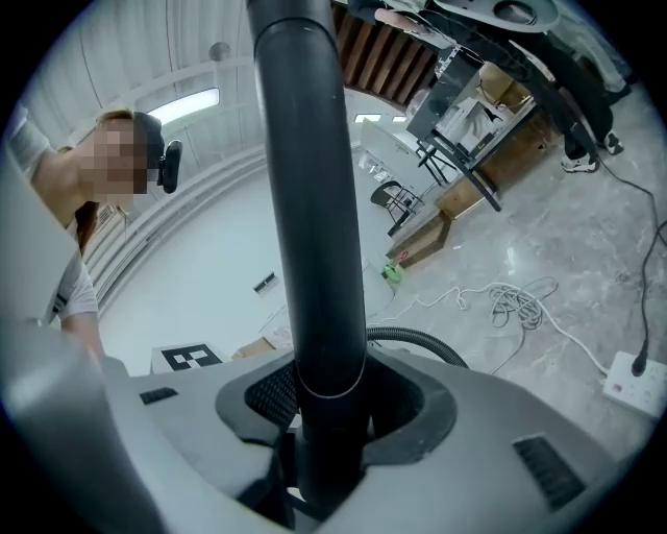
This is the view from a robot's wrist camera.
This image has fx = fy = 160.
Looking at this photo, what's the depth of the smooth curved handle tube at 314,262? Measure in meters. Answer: It's 0.072 m away.
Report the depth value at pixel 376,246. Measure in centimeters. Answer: Depth: 231.3 cm.
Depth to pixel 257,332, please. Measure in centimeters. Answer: Close to 151.7 cm.
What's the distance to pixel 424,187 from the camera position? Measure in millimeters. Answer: Close to 2916 mm.
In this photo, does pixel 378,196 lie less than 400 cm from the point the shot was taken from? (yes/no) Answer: yes
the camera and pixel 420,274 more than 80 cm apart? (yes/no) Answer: yes
